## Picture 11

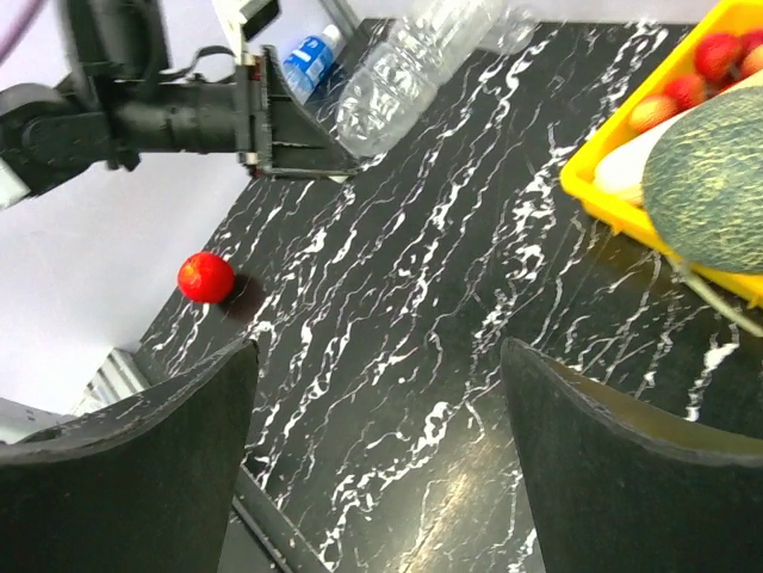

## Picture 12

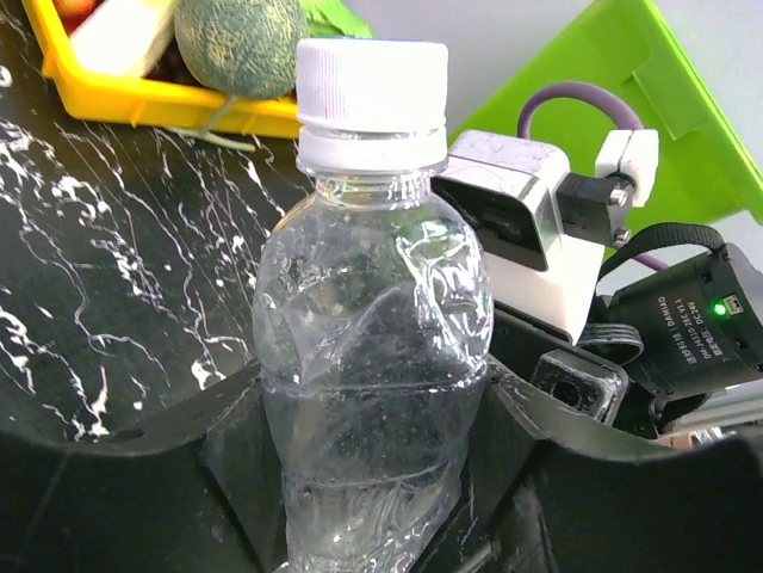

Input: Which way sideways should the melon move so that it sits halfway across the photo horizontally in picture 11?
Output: Left.
